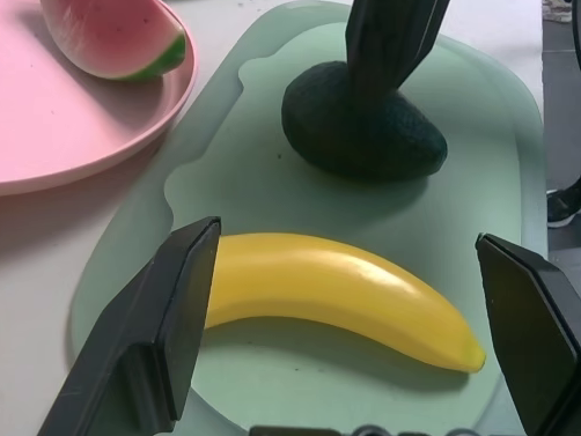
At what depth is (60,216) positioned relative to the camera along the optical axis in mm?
223

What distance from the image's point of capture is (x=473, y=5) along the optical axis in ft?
1.30

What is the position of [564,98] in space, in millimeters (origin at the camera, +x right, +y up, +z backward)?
(1087, 474, -1753)

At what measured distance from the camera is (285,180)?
0.830ft

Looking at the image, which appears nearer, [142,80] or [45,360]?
[45,360]

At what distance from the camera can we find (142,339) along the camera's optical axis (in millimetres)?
79

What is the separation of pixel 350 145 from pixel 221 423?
14.3cm

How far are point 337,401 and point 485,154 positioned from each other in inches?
7.34

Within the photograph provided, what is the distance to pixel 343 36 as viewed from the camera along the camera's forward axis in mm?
339

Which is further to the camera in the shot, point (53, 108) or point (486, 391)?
point (53, 108)

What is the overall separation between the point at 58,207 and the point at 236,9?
0.20 metres

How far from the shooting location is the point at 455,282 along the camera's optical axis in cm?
22.9

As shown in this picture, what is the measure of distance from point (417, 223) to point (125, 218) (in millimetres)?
152

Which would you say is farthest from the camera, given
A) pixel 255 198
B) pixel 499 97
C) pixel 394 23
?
pixel 499 97

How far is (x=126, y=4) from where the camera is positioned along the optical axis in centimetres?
24.2

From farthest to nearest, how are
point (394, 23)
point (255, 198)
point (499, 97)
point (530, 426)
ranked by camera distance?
1. point (499, 97)
2. point (255, 198)
3. point (394, 23)
4. point (530, 426)

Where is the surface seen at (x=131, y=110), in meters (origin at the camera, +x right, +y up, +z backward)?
(-0.089, 0.061, -0.260)

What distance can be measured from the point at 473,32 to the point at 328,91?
219mm

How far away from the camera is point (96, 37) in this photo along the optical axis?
25.2cm

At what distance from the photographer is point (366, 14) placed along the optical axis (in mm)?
172

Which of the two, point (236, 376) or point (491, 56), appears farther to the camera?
point (491, 56)

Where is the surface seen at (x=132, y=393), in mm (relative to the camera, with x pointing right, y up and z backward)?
(-28, -31, -81)

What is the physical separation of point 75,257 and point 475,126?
252 mm
